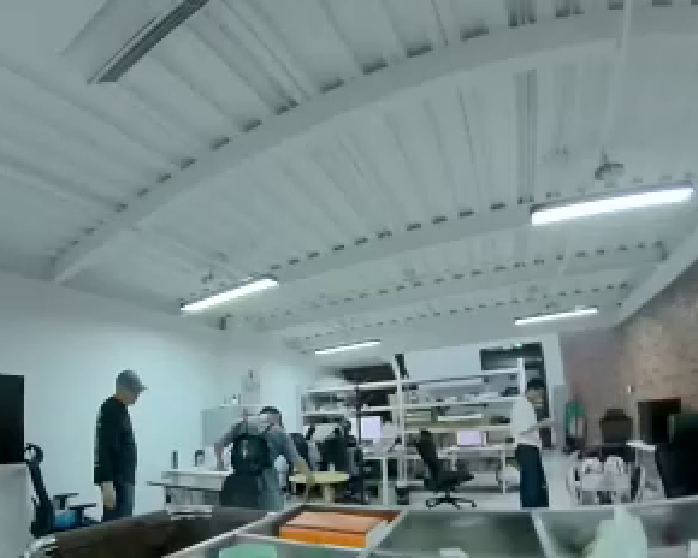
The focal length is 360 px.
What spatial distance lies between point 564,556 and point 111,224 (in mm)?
3136

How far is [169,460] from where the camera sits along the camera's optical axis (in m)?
3.368

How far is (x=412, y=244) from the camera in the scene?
3361 millimetres

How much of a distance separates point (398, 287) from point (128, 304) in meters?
3.250

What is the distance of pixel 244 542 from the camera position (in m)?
0.395

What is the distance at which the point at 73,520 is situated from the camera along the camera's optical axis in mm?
1871

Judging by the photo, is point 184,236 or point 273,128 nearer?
point 273,128

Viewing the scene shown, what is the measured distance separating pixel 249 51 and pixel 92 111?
892 mm

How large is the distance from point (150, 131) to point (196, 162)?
1.190 ft

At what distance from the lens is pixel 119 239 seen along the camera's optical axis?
8.172 ft

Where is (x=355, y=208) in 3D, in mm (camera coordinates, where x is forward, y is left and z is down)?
(3016, -53, -568)

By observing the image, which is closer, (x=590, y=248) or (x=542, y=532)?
(x=542, y=532)

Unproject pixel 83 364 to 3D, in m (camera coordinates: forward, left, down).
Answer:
(2.931, 2.640, 0.725)

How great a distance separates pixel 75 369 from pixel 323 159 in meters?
2.988

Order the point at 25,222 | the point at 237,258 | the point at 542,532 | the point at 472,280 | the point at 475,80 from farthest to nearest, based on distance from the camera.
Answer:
the point at 472,280, the point at 237,258, the point at 25,222, the point at 475,80, the point at 542,532

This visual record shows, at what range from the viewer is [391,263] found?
401.1cm

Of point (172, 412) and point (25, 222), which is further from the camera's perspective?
point (172, 412)

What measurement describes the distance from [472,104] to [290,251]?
2.083m

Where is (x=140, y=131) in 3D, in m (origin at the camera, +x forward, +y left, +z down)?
(1.897, 1.132, -0.916)

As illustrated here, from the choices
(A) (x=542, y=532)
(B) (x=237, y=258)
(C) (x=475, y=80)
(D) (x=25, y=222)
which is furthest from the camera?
(B) (x=237, y=258)

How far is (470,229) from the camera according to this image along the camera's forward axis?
3187 millimetres

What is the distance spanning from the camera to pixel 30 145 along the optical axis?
1.690m

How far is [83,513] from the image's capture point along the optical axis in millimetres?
1957
